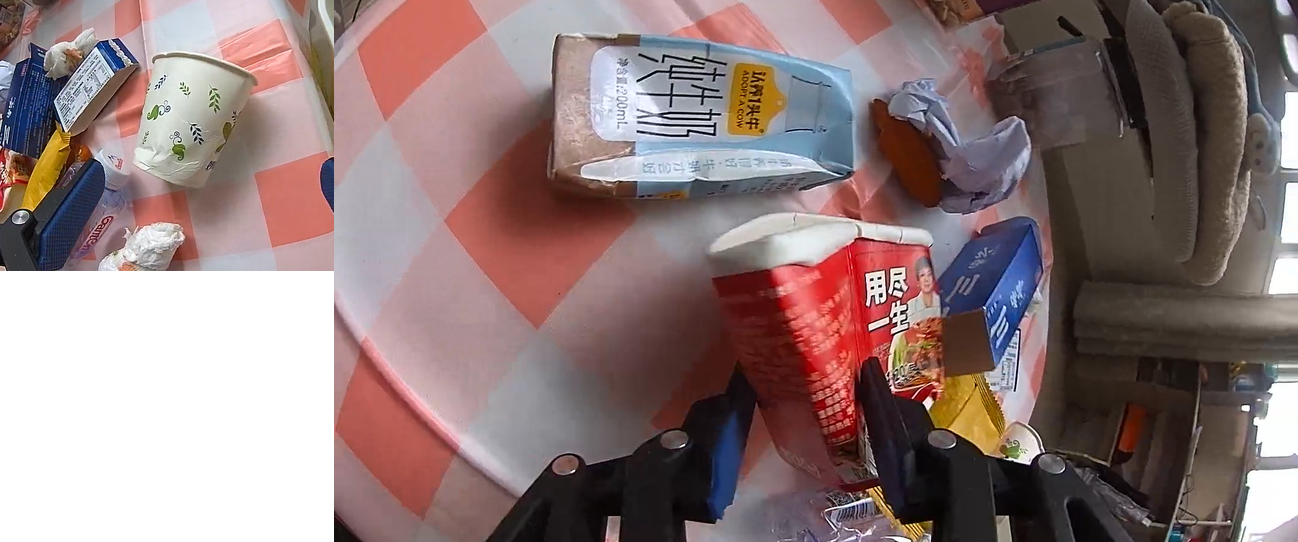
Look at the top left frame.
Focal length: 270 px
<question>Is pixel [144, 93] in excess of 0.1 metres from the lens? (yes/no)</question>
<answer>yes</answer>
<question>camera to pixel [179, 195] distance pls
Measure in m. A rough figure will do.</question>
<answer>~0.21 metres</answer>
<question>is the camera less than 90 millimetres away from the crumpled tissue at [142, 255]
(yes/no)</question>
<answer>no</answer>
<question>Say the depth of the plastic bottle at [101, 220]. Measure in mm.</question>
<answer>~206 millimetres</answer>
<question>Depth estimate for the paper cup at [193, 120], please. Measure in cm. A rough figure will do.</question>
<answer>~16 centimetres</answer>
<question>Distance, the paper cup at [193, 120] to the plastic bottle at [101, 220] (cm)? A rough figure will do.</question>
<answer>~12 centimetres</answer>
